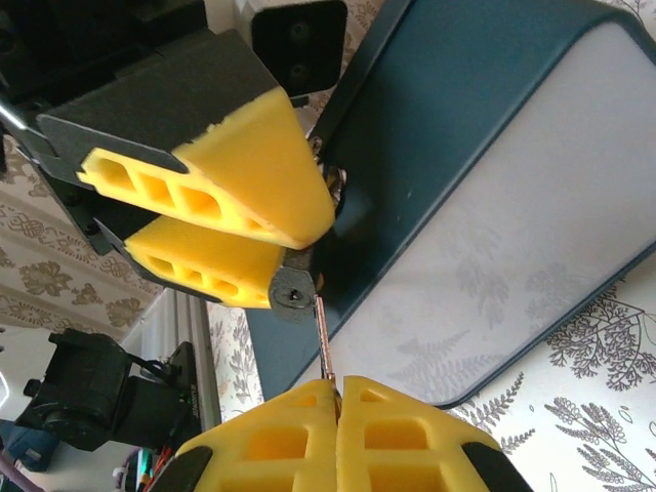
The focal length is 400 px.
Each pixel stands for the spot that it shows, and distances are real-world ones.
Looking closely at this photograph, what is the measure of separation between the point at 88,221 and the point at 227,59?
76 millimetres

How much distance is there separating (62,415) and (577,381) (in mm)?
381

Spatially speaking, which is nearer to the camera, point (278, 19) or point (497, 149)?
point (497, 149)

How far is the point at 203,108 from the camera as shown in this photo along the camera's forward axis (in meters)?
0.098

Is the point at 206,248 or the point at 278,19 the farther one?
the point at 278,19

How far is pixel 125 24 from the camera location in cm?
11.5

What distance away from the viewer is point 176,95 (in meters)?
0.099

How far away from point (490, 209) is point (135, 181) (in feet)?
0.317

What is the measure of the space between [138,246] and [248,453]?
0.290 feet

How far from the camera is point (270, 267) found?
5.18 inches

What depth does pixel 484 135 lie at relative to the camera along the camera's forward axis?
0.330ft

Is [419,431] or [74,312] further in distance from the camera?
[74,312]

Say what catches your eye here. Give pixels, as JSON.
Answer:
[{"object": "thin coppery key", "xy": [323, 338]}]

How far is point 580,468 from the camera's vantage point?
0.175 m

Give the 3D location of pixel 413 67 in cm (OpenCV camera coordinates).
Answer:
(2.6, -5.6, 12.5)

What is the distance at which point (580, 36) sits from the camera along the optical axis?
8.7cm

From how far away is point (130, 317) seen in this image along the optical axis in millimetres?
710

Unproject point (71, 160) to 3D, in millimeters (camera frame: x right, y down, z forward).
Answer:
(-66, -22, 101)
